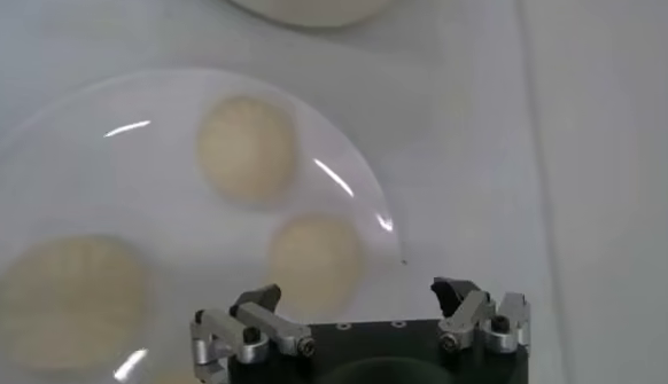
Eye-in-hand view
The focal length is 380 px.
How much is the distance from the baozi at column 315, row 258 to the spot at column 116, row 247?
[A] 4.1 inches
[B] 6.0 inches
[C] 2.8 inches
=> B
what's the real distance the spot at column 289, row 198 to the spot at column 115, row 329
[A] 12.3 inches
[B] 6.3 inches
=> B
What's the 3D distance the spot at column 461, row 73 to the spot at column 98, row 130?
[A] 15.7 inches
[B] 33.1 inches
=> A
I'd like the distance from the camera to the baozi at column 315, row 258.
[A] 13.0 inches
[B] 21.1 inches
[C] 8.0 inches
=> A
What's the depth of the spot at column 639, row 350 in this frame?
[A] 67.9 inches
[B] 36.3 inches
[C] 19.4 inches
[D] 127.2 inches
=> C
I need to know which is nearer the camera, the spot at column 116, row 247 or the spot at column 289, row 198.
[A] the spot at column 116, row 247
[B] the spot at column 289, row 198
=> A
